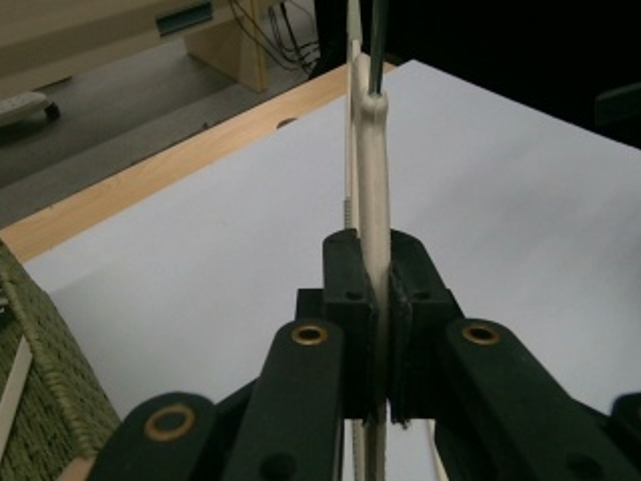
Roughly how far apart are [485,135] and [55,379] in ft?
1.759

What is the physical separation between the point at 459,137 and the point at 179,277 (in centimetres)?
38.8

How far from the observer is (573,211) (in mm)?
468

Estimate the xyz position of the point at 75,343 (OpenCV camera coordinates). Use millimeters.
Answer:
(-206, 87, 364)

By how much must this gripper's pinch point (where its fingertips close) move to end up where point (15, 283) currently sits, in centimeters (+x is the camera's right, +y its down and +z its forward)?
(-20.9, 2.1, 16.8)

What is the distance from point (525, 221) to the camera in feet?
1.508

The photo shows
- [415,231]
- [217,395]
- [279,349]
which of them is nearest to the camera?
[279,349]

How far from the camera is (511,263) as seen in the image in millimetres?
421

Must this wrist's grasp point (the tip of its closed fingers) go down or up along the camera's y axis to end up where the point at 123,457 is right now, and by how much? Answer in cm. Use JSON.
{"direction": "down", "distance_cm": 1.7}

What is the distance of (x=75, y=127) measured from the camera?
1.690m

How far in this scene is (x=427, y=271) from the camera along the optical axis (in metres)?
0.084

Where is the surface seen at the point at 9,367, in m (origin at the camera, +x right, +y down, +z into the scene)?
(-0.255, 0.104, 0.354)

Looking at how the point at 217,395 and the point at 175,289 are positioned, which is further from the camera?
the point at 175,289

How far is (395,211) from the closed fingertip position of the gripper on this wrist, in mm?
373

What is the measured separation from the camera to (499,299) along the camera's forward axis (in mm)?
395

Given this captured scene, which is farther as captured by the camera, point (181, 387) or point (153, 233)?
point (153, 233)

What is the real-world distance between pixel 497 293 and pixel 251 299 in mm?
227

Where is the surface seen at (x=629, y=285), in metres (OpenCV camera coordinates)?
(0.289, 0.042, 0.400)

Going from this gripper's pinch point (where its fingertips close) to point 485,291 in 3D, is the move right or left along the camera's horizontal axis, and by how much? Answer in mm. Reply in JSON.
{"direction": "right", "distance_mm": 143}

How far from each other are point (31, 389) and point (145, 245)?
6.43 inches

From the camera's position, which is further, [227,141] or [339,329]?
[227,141]

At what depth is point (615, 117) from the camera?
1.154 ft

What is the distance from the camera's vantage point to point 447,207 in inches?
18.80

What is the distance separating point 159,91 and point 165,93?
0.109 feet

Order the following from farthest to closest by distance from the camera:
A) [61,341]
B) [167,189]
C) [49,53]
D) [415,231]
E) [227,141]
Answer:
[49,53] > [227,141] > [167,189] > [415,231] > [61,341]

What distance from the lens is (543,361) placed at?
35.3cm

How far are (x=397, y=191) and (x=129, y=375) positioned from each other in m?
0.329
